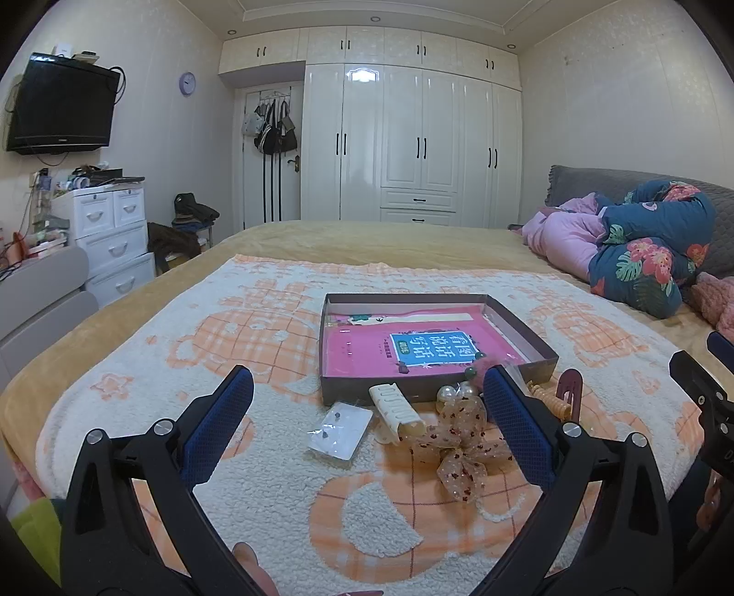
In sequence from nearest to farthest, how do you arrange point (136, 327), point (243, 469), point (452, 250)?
point (243, 469) → point (136, 327) → point (452, 250)

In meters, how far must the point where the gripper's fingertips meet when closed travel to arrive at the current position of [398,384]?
0.162

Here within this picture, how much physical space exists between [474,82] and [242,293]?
319.7 centimetres

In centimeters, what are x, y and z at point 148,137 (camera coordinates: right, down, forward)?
(-162.8, -115.2, 139.4)

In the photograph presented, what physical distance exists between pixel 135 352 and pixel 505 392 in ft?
1.470

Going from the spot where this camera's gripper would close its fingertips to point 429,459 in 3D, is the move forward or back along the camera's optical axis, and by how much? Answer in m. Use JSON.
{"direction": "forward", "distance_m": 0.062}

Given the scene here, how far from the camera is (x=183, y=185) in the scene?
203.6 centimetres

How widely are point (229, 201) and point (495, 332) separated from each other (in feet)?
11.325

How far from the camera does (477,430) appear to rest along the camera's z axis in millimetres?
217

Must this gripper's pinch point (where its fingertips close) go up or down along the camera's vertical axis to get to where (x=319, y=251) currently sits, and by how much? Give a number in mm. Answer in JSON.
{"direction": "up", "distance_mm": 168}

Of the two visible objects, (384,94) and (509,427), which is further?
(384,94)

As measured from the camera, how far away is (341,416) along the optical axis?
24.6 centimetres

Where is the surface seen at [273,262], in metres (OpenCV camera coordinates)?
(-0.266, -0.085, 0.776)

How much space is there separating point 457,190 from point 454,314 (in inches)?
101.88

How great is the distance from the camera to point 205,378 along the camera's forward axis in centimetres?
29.2

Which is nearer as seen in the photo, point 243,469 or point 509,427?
point 509,427

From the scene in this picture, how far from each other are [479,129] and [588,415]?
306.8 centimetres

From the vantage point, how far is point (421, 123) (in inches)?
97.12

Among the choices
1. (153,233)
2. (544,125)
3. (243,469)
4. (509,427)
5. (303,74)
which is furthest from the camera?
(303,74)

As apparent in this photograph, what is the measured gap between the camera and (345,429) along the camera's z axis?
0.231 m

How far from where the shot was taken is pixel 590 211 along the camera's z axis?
1272mm

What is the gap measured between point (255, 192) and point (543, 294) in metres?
3.340

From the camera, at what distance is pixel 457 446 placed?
0.649ft

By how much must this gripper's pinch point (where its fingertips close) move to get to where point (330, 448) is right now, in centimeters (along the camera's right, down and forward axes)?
(-3.0, 9.6, 7.9)

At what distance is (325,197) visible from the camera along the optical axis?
8.875 ft

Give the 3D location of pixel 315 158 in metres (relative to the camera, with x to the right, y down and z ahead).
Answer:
(-0.505, -1.325, 2.565)

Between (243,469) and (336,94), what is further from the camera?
(336,94)
